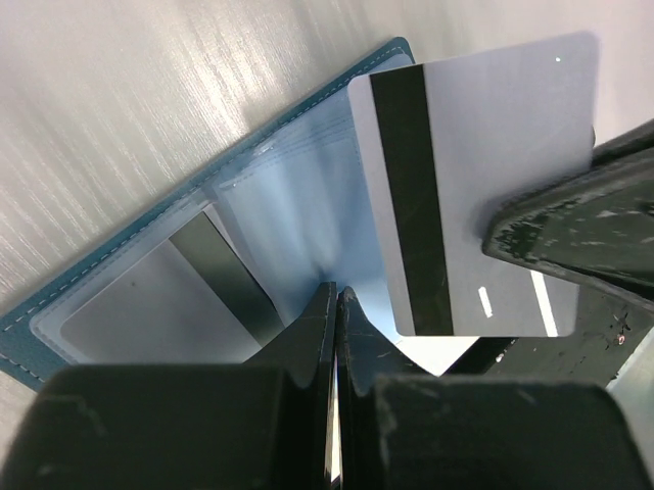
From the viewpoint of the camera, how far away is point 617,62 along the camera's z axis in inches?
8.66

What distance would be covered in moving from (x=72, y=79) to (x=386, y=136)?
0.08m

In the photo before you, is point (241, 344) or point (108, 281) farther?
point (241, 344)

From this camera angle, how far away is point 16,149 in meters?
0.10

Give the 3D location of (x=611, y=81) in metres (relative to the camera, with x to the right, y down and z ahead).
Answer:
(0.157, -0.092, 0.221)

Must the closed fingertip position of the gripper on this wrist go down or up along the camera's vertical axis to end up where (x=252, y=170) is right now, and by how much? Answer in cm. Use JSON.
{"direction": "up", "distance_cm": 4.3}

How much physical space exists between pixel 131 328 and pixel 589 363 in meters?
0.29

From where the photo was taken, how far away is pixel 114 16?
0.10 metres

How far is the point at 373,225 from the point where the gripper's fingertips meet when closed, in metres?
0.03

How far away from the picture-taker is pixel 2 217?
0.10 m

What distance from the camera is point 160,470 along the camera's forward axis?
29 millimetres

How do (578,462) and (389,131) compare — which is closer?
(578,462)

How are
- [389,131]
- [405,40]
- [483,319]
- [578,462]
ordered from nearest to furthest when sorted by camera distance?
1. [578,462]
2. [389,131]
3. [483,319]
4. [405,40]

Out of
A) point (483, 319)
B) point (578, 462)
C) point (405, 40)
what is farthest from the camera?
point (405, 40)

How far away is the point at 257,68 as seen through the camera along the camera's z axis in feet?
0.40

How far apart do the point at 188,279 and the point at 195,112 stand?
0.05 m

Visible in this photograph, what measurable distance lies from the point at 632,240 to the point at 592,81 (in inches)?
1.49

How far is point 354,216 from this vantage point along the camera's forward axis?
14.5 centimetres

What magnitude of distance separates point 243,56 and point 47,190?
0.217ft

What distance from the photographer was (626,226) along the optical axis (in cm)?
9.1

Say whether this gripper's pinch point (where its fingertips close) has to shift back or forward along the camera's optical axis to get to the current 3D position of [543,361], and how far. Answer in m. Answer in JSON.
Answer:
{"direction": "forward", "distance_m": 0.099}

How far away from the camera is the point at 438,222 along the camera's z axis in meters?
0.11

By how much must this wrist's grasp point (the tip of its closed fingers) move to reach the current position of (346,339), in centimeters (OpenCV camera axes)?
(0.2, 0.3, -5.7)

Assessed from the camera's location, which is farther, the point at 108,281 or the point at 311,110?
the point at 311,110

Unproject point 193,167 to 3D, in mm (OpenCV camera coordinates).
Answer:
(-42, -24, 120)

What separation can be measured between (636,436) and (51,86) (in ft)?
1.57

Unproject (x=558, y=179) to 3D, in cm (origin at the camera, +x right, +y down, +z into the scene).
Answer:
(5.5, -1.6, 9.6)
